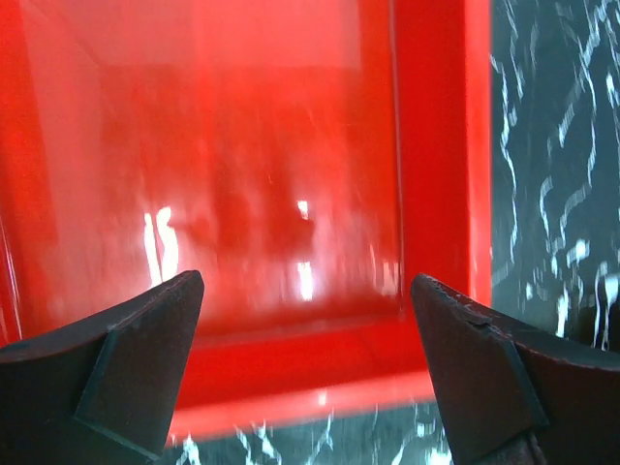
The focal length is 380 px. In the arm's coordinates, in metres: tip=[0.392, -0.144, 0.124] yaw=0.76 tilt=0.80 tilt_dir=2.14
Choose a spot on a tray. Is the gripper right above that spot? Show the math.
Tray: at (431, 145)
Going straight down, the gripper lands at: (276, 249)
Error right in the picture ~ 0.088 m
Error up in the picture ~ 0.068 m
Picture right, in the arm's axes = (cos(yaw), sin(yaw)) = (cos(0.76), sin(0.76)) = (0.725, 0.689)
Picture up, in the arm's axes = (-sin(yaw), cos(yaw)) = (-0.689, 0.725)
Move = error right * picture right + error up * picture up = 0.088 * (0.725, 0.689) + 0.068 * (-0.689, 0.725) = (0.017, 0.110) m
Goal = tip + move = (0.392, -0.144) + (0.017, 0.110) = (0.409, -0.034) m
Distance to move = sqrt(0.017**2 + 0.110**2) = 0.111 m
Lined up (within 0.02 m)? 0.111 >= 0.02, so no
